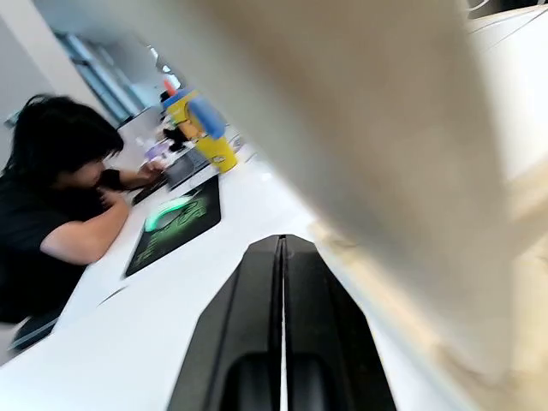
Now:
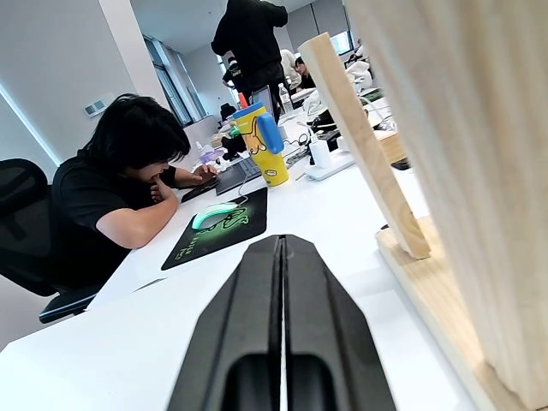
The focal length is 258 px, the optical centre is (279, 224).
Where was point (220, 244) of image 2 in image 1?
[177, 242]
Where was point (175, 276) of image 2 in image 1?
[137, 281]
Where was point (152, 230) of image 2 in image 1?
[106, 240]
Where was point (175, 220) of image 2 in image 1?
[129, 225]
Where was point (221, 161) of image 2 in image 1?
[167, 155]
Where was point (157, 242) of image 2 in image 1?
[115, 251]
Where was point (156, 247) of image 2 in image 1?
[114, 256]
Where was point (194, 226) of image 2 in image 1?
[148, 228]
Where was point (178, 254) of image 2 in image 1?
[137, 259]
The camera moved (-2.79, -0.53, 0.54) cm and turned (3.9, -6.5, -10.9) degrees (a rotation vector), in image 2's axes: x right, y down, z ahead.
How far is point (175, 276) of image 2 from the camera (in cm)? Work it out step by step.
In image 1: (137, 281)
Lens distortion: small
Without the rotation = (137, 281) rotated by (-3.9, 6.5, 10.9) degrees = (162, 272)
Shift in x = 162 - 175 = -13 px
Pixels from centre = 162 - 279 = -117 px
Depth = (focal length × move right - pixels from centre × move ahead) / shift = (258 × (-2.79) - (-117) × 0.54) / (-13) = (-719.82 - (-63.18)) / (-13) = -656.64 / (-13) = 50.5 cm
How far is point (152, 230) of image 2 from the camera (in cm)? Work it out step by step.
In image 1: (106, 240)
Lens distortion: small
Without the rotation = (106, 240) rotated by (-3.9, 6.5, 10.9) degrees = (144, 228)
Shift in x = 144 - 152 = -8 px, too small to triangulate
Depth ≈ 75.3 cm
